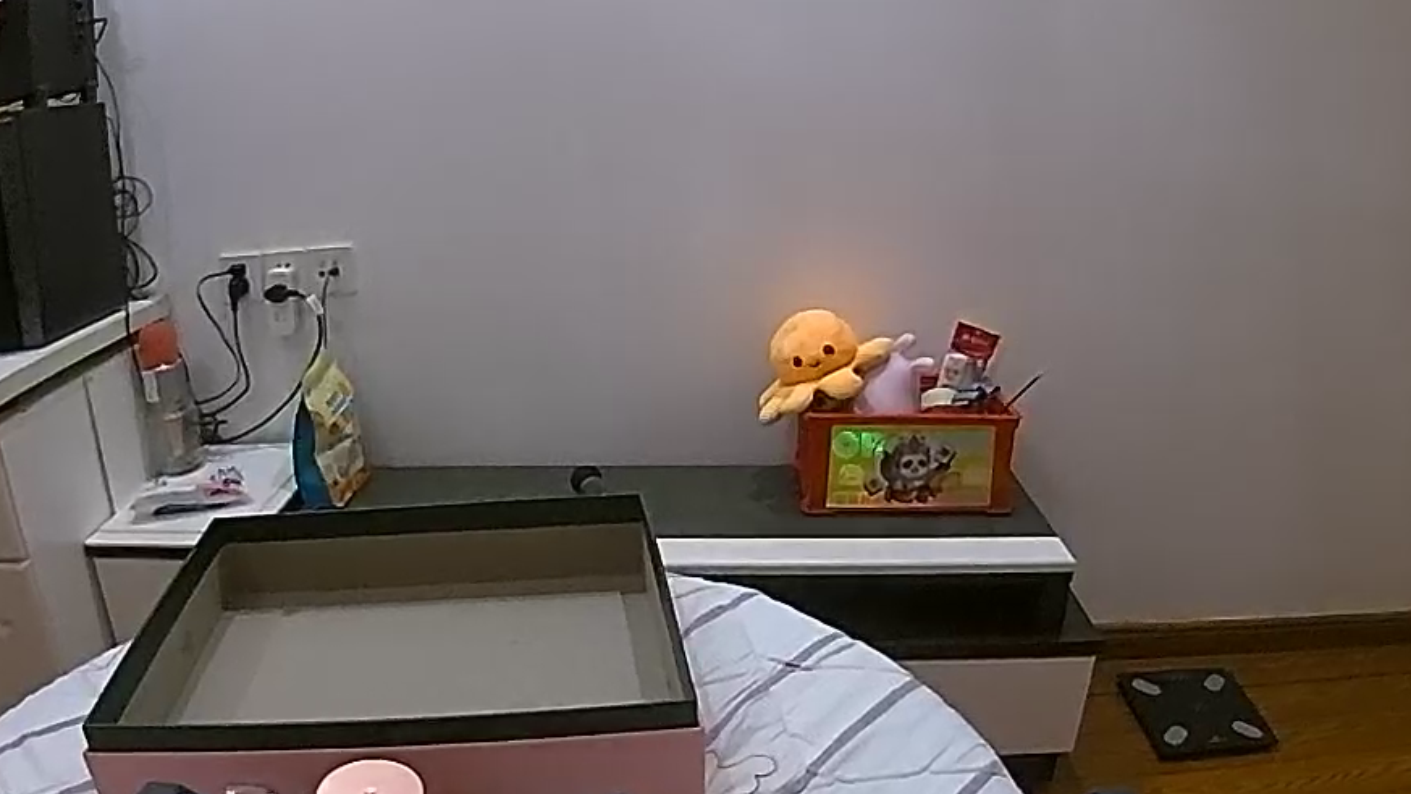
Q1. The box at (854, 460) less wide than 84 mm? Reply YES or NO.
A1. NO.

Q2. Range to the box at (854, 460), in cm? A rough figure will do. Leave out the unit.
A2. 143

